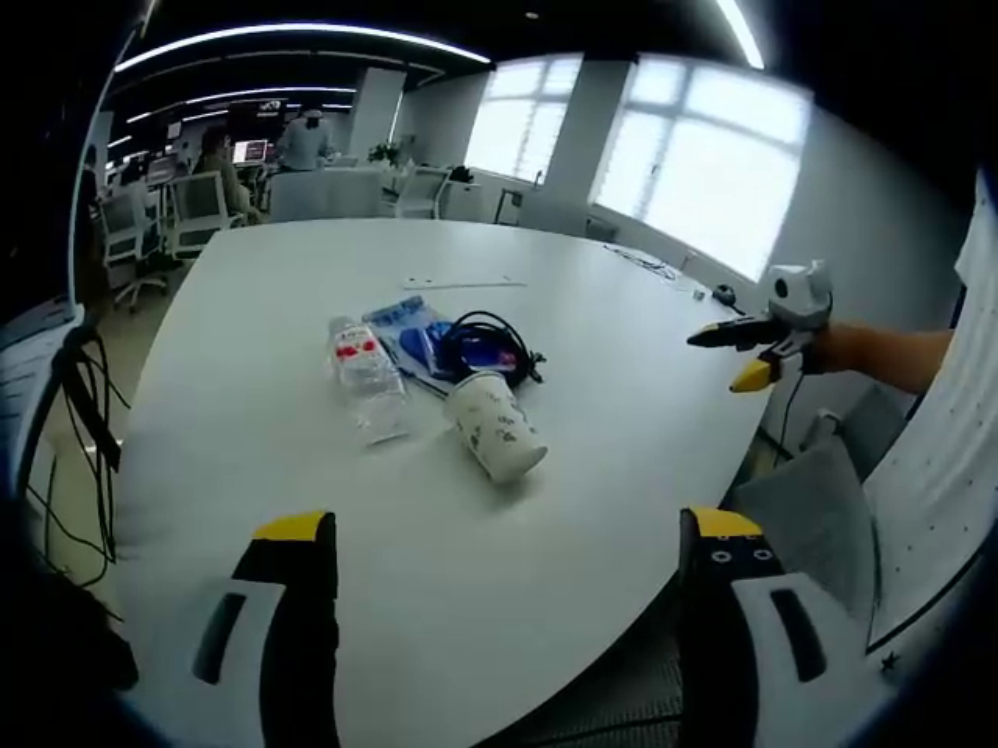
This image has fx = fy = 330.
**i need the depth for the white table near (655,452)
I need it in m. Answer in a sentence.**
The range from the camera to the white table near (655,452) is 0.373 m.

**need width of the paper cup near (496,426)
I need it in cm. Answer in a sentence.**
To grasp the paper cup near (496,426), the gripper must open about 5.8 cm.

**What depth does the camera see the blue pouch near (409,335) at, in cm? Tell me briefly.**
The blue pouch near (409,335) sits 41.8 cm from the camera.

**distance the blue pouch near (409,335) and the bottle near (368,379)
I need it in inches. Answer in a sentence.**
The vector from the blue pouch near (409,335) to the bottle near (368,379) has a length of 5.7 in.

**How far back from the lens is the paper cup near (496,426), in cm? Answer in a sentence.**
The paper cup near (496,426) has a depth from the camera of 26.6 cm.

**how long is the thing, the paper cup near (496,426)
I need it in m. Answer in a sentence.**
Physically, the paper cup near (496,426) is about 0.097 m in length.

